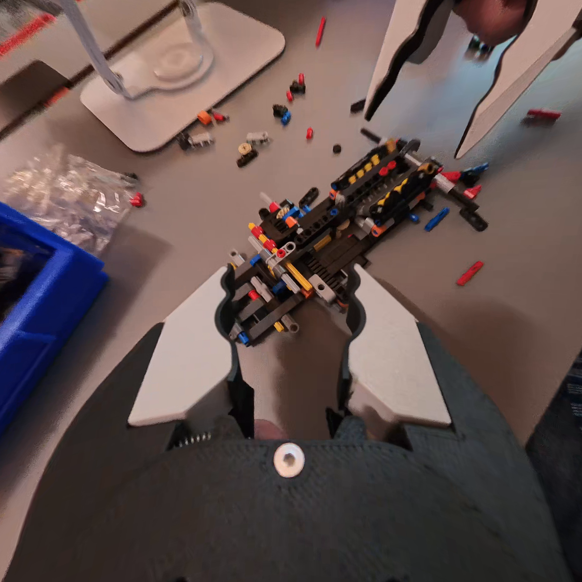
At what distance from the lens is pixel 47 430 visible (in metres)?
0.182

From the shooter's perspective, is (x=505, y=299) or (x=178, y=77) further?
(x=178, y=77)

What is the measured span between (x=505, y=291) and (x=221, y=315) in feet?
0.642

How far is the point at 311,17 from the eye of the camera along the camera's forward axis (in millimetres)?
301

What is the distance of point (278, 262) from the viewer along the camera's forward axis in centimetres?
16.6

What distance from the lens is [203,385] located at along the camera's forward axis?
68mm

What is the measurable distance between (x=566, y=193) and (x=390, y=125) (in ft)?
0.498

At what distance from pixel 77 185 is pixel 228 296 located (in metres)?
0.262

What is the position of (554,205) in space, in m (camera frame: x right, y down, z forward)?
(0.203, -0.066, 0.188)

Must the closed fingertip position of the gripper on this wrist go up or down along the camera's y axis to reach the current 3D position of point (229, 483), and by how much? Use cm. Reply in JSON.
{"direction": "down", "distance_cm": 5.2}

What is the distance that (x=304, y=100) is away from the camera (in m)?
0.259

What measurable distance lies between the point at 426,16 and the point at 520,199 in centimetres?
14.4

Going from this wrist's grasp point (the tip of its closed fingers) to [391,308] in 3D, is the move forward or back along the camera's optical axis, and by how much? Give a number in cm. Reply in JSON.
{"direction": "back", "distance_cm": 5.5}

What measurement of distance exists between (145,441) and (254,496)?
29 mm

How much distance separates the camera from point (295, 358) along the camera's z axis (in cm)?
17.7

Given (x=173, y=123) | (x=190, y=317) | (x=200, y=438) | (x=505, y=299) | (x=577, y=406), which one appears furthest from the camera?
(x=173, y=123)

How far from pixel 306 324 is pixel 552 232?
0.195 metres

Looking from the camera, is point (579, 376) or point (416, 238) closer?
point (416, 238)

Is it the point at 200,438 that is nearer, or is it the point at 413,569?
the point at 413,569

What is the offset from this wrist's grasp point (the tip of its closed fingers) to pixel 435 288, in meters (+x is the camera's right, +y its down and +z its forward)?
(0.107, 0.013, 0.029)

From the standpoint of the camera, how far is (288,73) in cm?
27.5

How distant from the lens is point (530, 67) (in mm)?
129

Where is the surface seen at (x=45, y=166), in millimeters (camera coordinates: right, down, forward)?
(-261, -132, 260)

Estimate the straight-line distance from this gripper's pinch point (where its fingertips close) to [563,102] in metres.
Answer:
0.292

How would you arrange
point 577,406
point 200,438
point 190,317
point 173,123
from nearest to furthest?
1. point 200,438
2. point 190,317
3. point 577,406
4. point 173,123

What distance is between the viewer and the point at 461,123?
223mm

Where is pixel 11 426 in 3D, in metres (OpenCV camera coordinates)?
(-0.213, 0.104, 0.187)
